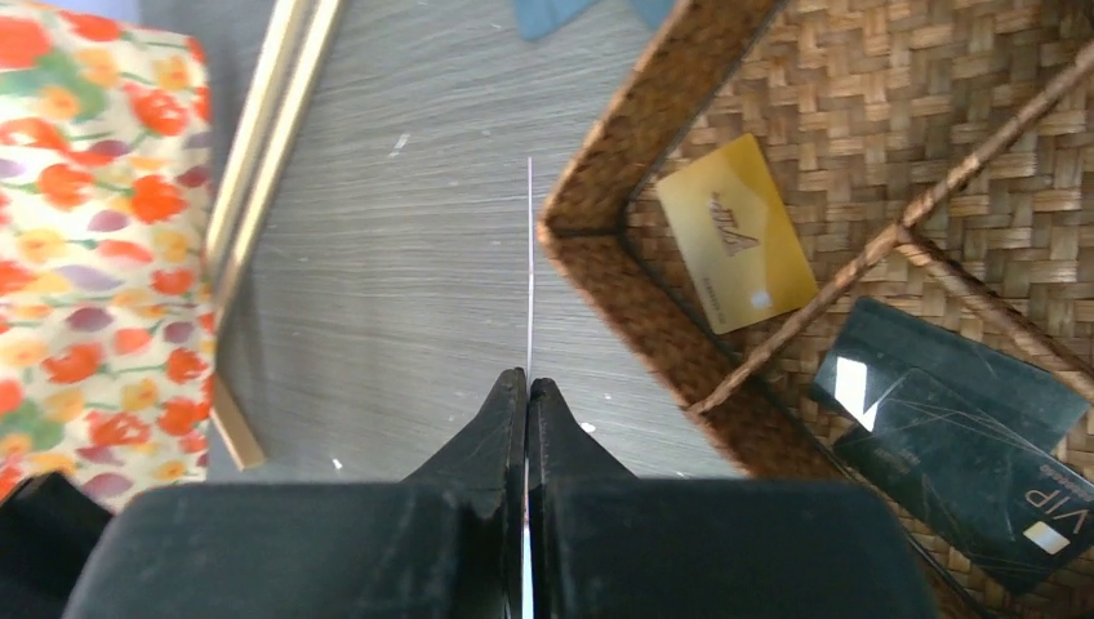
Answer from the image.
The width across the yellow card works out to 2 inches.
At full length, the yellow card measures close to 3 inches.
The estimated depth of the yellow card from the camera is 11 inches.
